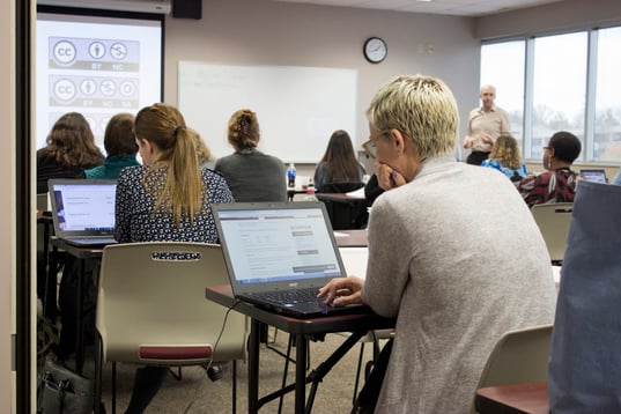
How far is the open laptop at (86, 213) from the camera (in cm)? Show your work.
Opposite edges: (51, 211), (115, 211)
True span ≈ 27.9 cm
Span in pixels = 115 - 51 = 64 px
Focal length ≈ 830 px
Depth = focal length × true span / span in pixels = 830 × 27.9 / 64 = 361.8 cm
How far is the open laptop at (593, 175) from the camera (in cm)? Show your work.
Opposite edges: (579, 176), (606, 176)
True span ≈ 22.3 cm
Span in pixels = 606 - 579 = 27 px
Depth = focal length × true span / span in pixels = 830 × 22.3 / 27 = 685.5 cm
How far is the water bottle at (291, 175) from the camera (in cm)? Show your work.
Opposite edges: (291, 163), (291, 187)
True span ≈ 22.2 cm
Span in pixels = 187 - 163 = 24 px
Depth = focal length × true span / span in pixels = 830 × 22.2 / 24 = 767.8 cm
